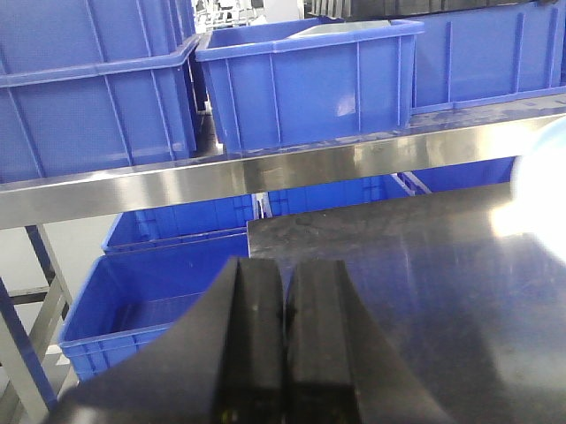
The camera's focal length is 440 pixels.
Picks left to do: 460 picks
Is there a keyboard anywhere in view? No, there's no keyboard in view.
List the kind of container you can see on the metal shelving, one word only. Bins
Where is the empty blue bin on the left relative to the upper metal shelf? Below the upper shelf
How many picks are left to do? 460 picks
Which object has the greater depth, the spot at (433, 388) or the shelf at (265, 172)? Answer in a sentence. Between the spot at (433, 388) and the shelf at (265, 172), the one lying at greater depth is the shelf at (265, 172).
